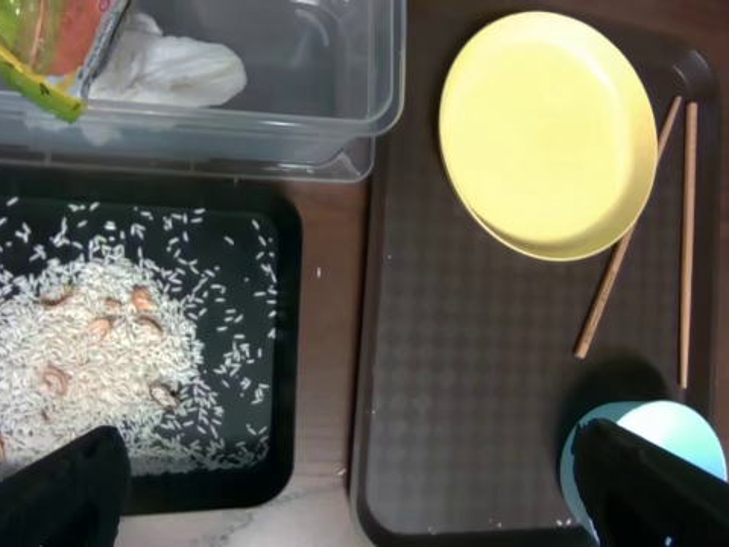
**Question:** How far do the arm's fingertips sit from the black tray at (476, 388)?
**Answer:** 11.3 inches

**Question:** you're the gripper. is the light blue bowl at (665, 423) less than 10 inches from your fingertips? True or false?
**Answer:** False

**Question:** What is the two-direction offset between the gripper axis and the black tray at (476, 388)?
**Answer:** Right by 3.7 inches and down by 6.4 inches

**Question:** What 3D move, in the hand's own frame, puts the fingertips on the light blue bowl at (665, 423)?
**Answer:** Right by 9.6 inches, down by 7.6 inches and forward by 8.5 inches

